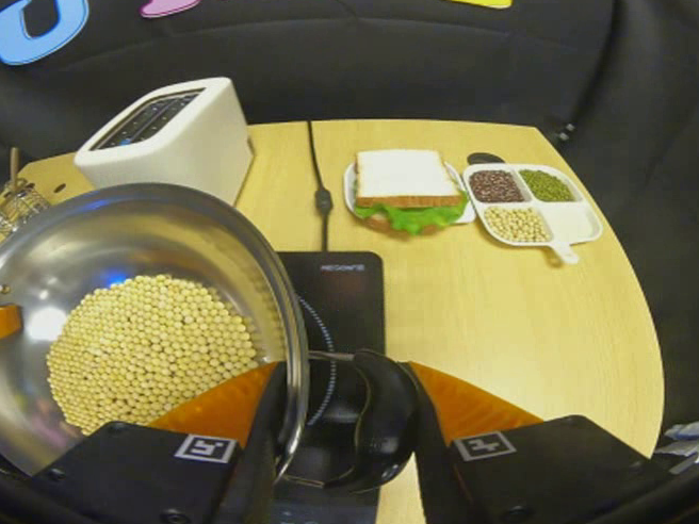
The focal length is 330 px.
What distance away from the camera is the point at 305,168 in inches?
14.89

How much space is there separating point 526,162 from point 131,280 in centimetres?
51.9

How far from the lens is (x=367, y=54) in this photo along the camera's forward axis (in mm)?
443

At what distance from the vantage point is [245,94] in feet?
1.66

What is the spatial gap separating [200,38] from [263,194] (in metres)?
0.40

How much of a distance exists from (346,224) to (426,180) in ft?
0.32

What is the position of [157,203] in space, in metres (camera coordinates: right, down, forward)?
(-0.118, -0.040, 0.169)

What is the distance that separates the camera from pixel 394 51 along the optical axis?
1.425 ft

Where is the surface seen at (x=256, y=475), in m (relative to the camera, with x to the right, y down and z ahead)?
(-0.023, 0.063, 0.062)

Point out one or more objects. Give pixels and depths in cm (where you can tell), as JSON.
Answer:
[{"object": "flat black induction cooktop", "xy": [339, 287]}, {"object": "sandwich", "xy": [408, 191], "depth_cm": 30.1}]

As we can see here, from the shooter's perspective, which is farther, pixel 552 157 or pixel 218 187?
pixel 552 157

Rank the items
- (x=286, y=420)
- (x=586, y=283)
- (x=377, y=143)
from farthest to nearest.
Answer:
(x=377, y=143) > (x=586, y=283) > (x=286, y=420)

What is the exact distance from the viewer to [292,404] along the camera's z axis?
11.3 centimetres

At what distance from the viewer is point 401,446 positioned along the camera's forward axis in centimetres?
9.2

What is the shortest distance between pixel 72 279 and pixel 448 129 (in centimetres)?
53.5

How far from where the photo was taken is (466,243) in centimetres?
31.0

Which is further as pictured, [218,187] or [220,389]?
[218,187]

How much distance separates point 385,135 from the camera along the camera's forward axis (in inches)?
17.05
